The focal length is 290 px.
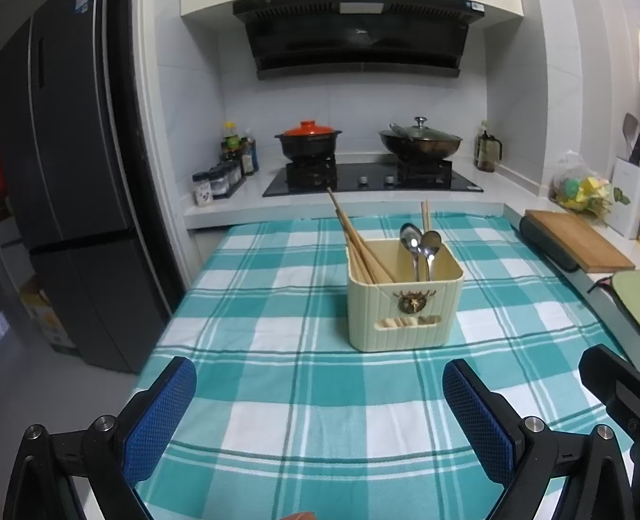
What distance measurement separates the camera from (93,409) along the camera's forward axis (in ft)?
3.330

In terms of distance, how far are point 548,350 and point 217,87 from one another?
1.427 m

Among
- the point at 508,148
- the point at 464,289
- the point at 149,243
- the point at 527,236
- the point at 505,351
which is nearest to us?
the point at 505,351

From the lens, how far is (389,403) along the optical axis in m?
0.335

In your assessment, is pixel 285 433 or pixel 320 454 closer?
pixel 320 454

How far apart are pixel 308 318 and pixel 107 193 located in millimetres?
787

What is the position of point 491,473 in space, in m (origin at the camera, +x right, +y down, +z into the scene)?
(0.051, 0.061, 0.058)

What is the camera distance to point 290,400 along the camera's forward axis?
1.151 ft

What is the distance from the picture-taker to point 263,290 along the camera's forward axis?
1.875 feet

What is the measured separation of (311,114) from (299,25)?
0.433 metres

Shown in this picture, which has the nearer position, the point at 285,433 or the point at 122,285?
the point at 285,433

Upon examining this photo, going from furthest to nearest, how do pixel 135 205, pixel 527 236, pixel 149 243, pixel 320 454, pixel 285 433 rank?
pixel 149 243 → pixel 135 205 → pixel 527 236 → pixel 285 433 → pixel 320 454

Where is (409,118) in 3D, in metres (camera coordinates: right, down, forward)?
(0.406, -0.652, 1.199)

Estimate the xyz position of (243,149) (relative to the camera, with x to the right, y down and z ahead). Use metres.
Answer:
(-0.328, -0.478, 1.183)

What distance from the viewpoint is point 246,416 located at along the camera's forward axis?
33.0cm

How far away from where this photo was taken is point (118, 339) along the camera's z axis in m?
1.089

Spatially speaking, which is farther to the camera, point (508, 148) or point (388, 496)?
point (508, 148)

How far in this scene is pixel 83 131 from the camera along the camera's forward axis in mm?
651

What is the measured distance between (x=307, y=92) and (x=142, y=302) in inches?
43.66

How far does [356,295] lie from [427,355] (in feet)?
0.485

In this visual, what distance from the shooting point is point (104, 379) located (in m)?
1.194

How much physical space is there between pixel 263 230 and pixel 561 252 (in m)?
0.781

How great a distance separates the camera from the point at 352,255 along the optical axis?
1.443 ft
